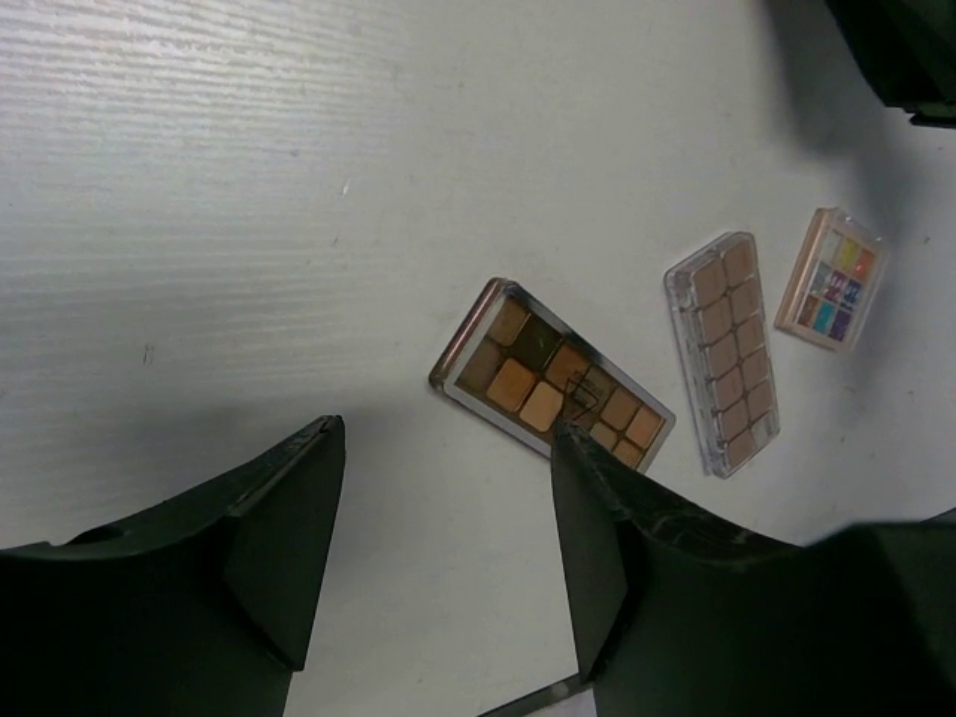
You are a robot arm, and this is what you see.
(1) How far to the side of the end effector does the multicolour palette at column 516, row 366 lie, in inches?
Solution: 1.0 in to the right
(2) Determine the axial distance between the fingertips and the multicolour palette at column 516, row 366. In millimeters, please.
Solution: 73 mm
